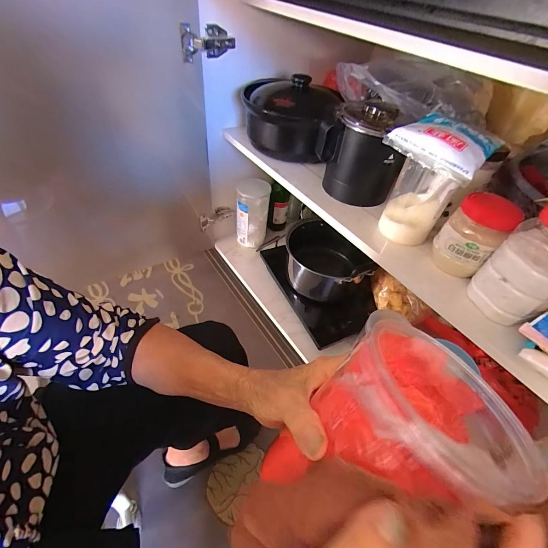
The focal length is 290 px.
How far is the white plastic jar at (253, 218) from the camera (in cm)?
92.5
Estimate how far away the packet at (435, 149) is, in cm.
39.1
